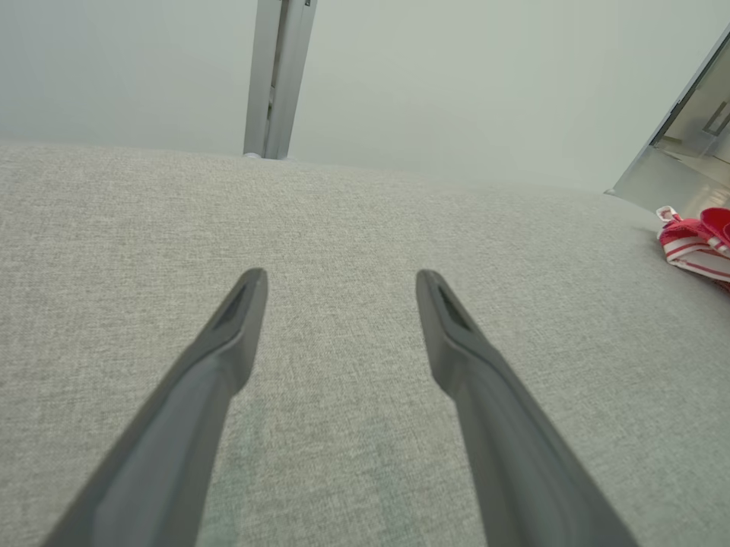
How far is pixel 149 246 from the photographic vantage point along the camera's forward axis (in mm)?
179

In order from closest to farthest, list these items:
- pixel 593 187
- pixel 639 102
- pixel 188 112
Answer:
1. pixel 188 112
2. pixel 639 102
3. pixel 593 187

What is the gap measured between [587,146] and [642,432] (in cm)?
92.6

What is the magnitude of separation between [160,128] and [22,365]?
19.52 inches

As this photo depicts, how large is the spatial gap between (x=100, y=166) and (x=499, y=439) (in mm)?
276

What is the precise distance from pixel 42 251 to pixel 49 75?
43.0 cm

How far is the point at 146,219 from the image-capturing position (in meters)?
0.20

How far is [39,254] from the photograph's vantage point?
0.15m

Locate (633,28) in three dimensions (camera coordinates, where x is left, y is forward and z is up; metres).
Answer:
(-0.541, 0.743, 0.493)

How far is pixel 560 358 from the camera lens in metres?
0.21

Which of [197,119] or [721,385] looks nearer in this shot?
[721,385]

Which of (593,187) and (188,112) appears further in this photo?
(593,187)

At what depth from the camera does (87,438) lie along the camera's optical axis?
110mm

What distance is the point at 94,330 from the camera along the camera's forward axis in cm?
13.7

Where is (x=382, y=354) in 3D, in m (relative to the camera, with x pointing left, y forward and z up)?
(-0.008, 0.173, -0.037)

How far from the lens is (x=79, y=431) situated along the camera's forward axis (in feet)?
0.36

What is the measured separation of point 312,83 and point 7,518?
1.962 ft

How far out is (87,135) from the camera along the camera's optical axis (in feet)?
1.56

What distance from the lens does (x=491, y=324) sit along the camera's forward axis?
0.21m

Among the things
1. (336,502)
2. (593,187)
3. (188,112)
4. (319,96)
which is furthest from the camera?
(593,187)

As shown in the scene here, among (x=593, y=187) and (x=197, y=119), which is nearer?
(x=197, y=119)

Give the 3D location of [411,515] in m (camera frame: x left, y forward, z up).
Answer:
(-0.016, 0.127, -0.081)

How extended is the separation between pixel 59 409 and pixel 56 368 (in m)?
0.02
